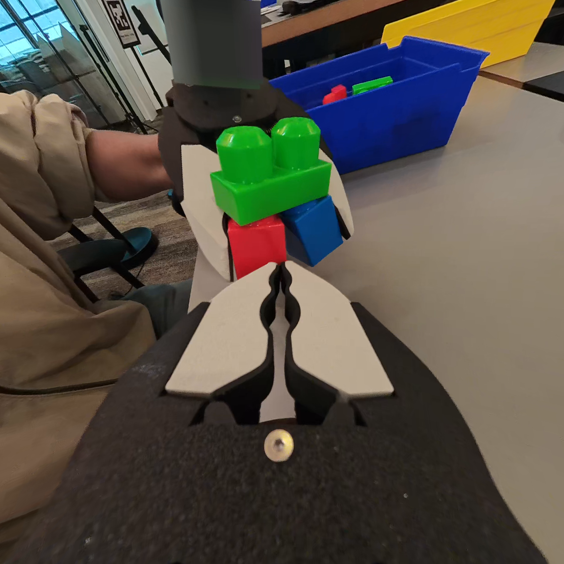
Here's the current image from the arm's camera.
how far behind the blue bin located at (397,128), depth-wise, is the yellow bin located at (476,27)? Tell me briefly.
12.0 centimeters more distance.
What's the depth of the point at (31,324) in this frame? Answer in a sentence.
It's roughly 26.6 centimeters from the lens.
I need to know which is nearer the camera, the point at (98,117) or the point at (278,185). Tell me briefly.
Going with the point at (278,185).
does the red block located at (256,244) exceed 31 centimeters in distance from the camera
Write 1 for yes and 0 for no.
0
How much larger is the depth of the point at (161,79) than that of the blue block located at (314,232)? Tell me briefly.
Just about 369.4 centimeters.
Would you say the point at (117,307) sits under 50 centimeters away from the camera? Write 1 for yes and 0 for no.
1
Looking at this photo, what's the depth of the point at (469,159)? Answer in a sentence.
It's about 32.7 centimeters away.
